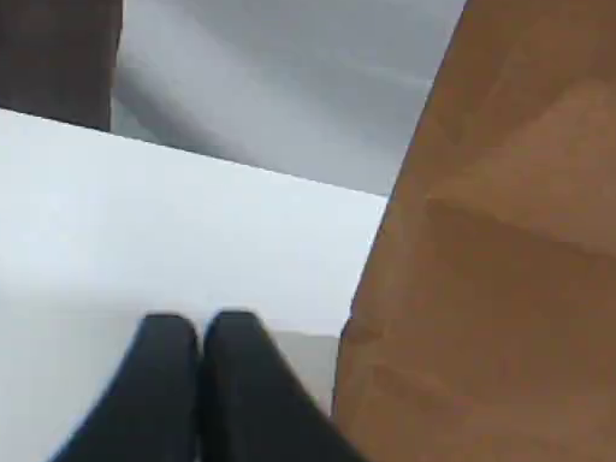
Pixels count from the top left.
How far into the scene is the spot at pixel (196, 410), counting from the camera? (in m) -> Approximately 0.095 m
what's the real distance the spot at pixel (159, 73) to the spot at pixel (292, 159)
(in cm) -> Approximately 19.9 cm
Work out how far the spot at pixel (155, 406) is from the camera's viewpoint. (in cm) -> Approximately 9.3 cm
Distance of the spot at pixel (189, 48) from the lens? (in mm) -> Approximately 1197 mm
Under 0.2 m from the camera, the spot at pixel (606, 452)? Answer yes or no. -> No
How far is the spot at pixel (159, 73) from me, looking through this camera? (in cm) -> Approximately 120.7 cm
